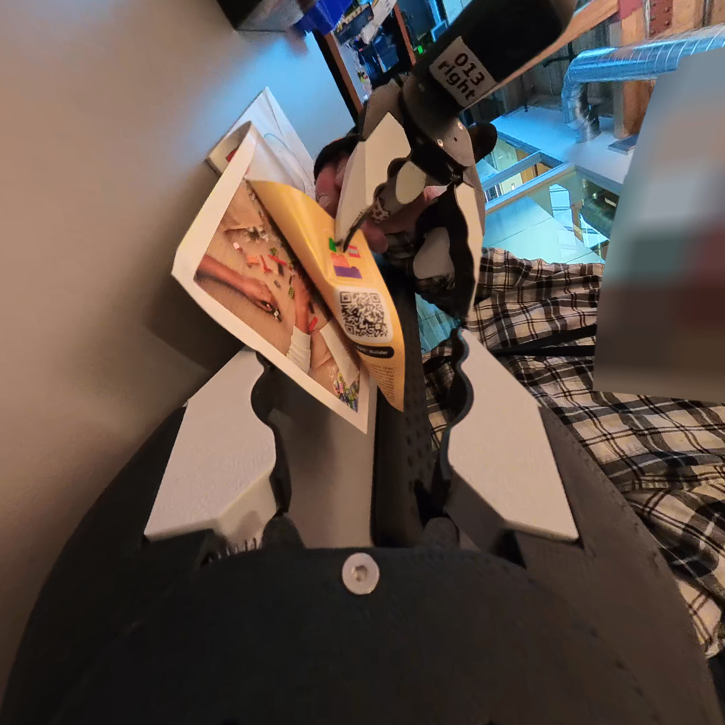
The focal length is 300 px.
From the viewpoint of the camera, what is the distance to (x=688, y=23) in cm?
278.3

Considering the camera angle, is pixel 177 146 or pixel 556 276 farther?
pixel 556 276

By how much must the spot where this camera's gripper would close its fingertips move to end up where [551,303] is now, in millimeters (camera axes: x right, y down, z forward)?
(268, -69, 280)

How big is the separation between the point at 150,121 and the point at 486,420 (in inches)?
8.46

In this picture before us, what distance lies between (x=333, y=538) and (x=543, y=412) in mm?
141

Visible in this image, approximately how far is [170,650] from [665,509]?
385 millimetres

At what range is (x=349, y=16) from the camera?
1446 mm

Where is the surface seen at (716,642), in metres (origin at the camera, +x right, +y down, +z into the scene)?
(0.287, 0.227, 0.247)

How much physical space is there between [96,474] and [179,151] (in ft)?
0.56

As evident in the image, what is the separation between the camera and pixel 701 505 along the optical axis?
0.868ft

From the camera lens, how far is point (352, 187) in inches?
6.56

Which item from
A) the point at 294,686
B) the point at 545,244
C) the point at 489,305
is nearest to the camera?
the point at 294,686

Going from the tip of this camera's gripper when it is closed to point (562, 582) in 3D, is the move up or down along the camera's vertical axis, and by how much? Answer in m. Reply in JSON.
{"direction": "down", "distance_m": 0.053}

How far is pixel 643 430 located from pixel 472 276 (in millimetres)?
267

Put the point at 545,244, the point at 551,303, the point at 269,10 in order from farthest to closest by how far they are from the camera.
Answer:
1. the point at 545,244
2. the point at 551,303
3. the point at 269,10

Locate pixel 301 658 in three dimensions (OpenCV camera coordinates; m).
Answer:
(-0.008, 0.040, 0.041)

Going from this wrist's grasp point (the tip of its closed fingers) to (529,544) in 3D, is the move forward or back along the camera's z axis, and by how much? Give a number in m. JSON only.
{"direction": "back", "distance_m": 0.095}

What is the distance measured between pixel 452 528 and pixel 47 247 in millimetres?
145

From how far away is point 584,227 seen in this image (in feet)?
13.34

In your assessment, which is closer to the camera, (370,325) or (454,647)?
(454,647)

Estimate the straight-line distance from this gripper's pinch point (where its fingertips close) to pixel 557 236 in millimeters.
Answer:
4846

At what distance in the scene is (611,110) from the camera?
3865 millimetres

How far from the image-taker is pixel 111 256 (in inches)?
4.58

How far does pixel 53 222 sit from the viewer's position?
4.05 inches

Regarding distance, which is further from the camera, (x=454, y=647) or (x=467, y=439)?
(x=467, y=439)

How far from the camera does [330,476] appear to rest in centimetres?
19.2

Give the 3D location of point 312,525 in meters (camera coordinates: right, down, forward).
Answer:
(-0.027, 0.088, 0.163)
